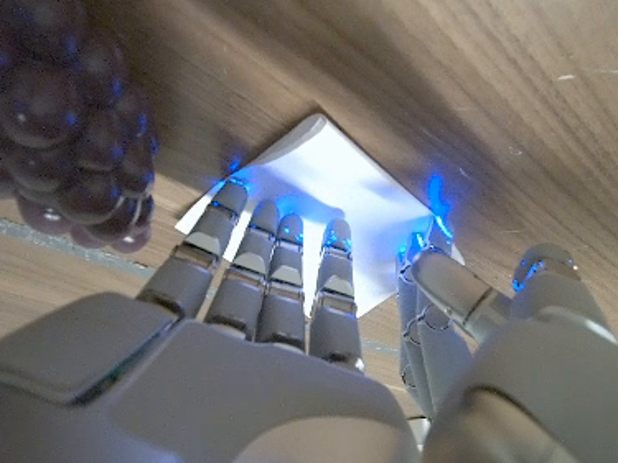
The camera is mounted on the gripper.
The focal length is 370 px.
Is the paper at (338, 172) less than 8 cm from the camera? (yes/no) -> No
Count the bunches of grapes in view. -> One bunch
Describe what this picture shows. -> Grey robotic fingers with blue glints at their tips reach toward a brightly lit white sheet on a wooden surface, with a bunch of dark purple grapes at the left.
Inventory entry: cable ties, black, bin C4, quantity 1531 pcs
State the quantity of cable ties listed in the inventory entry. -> The entry lists 1531 pcs of cable ties.
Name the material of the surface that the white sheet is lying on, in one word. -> Wood
